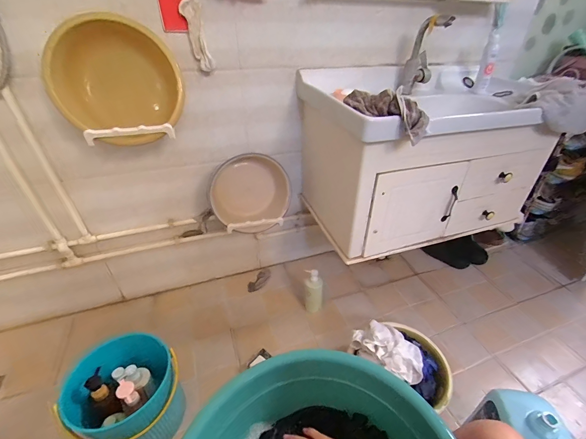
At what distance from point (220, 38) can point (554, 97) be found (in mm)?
989

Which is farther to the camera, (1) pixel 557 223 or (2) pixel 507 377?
(1) pixel 557 223

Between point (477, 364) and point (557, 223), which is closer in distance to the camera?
point (477, 364)

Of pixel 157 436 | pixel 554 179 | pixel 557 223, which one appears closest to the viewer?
pixel 157 436

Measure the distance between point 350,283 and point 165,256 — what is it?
832mm

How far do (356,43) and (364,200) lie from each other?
609 millimetres

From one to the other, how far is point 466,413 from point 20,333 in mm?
1712

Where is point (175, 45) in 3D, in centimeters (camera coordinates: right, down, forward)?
(-33.3, -49.6, 87.3)

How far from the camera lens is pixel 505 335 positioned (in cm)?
112.6

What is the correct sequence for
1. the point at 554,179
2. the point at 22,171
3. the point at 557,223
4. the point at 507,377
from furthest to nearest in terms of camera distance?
the point at 557,223 → the point at 554,179 → the point at 507,377 → the point at 22,171

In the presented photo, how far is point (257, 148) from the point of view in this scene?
1107 mm

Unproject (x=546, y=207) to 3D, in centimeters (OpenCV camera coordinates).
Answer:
(138.7, -6.2, 153.5)

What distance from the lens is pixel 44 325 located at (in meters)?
1.26

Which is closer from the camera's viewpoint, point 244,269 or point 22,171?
point 22,171

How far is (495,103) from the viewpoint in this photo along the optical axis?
1029 millimetres

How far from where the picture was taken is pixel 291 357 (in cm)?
54.8

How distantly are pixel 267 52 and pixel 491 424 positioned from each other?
111.0 cm

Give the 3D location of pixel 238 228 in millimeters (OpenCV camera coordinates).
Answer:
(-191, 35, 1054)

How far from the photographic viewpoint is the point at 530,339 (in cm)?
107.2

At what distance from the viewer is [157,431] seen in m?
0.81

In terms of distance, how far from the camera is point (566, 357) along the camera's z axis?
1064 mm

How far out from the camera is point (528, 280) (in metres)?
1.45

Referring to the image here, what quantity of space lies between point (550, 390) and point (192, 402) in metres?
1.19
